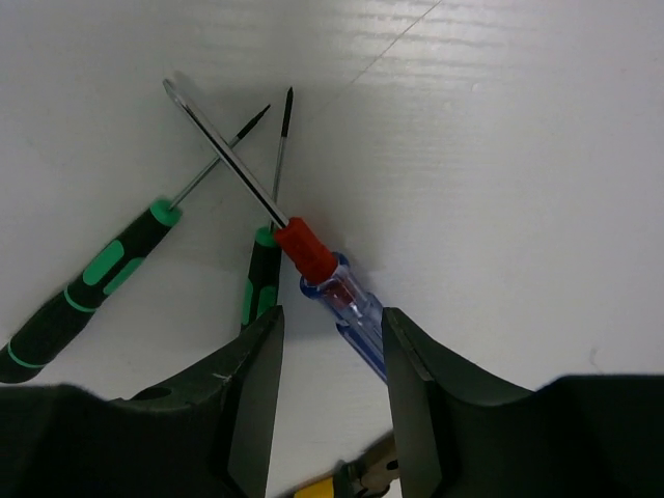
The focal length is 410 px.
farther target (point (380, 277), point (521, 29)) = point (380, 277)
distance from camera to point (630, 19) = 0.124 m
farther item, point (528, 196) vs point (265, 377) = point (528, 196)
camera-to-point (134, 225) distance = 0.140 m
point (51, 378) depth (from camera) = 0.183 m
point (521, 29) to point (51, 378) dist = 0.232 m
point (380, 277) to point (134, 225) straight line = 0.094 m
